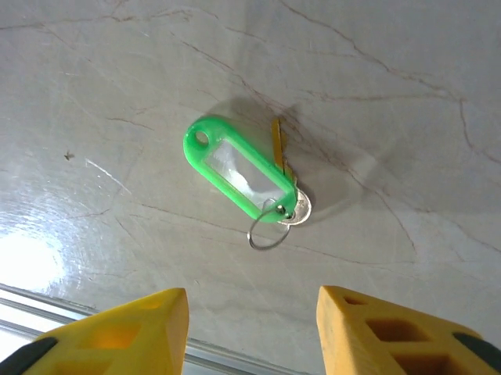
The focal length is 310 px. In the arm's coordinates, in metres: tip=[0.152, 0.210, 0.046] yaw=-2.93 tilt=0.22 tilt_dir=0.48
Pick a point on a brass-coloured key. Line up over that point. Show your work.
Brass-coloured key: pixel (278, 141)
Spot straight below the gripper: (270, 228)
Error right in the picture ≈ 0.002 m
Error up in the picture ≈ 0.038 m
Picture right, in the arm's axes = (cos(yaw), sin(yaw)) = (cos(-2.93), sin(-2.93)) = (-0.978, -0.210)
Picture up, in the arm's axes = (-sin(yaw), cos(yaw)) = (0.210, -0.978)
Move = error right * picture right + error up * picture up = 0.002 * (-0.978, -0.210) + 0.038 * (0.210, -0.978) = (0.006, -0.038) m
New position = tip + move = (0.152, 0.210) + (0.006, -0.038) = (0.158, 0.172) m
Distance to move = sqrt(0.006^2 + (-0.038)^2) = 0.038 m
Lined up before moving (within 0.02 m)? 0.038 >= 0.02, so no
